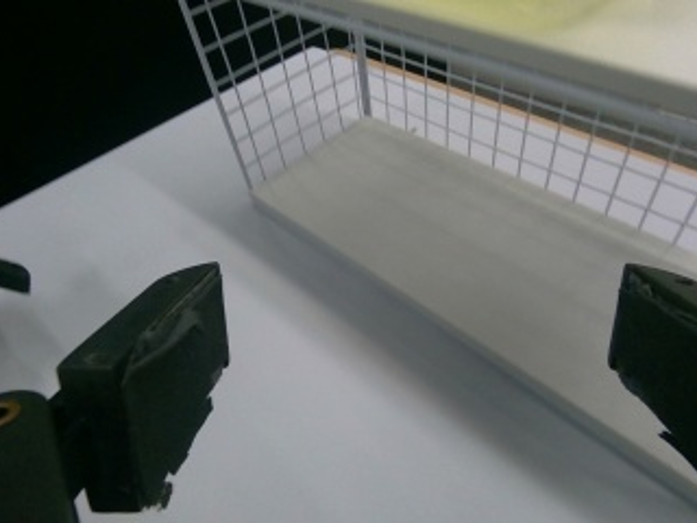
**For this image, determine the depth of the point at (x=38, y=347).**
36.4 cm

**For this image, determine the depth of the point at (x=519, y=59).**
15.9 cm

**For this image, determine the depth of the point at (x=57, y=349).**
35.9 cm

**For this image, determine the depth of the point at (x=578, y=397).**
25.9 cm

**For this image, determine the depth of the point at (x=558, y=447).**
25.7 cm

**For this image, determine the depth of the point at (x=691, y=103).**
12.8 cm

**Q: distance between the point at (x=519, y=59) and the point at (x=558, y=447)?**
20.8 cm

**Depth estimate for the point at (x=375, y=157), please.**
43.4 cm

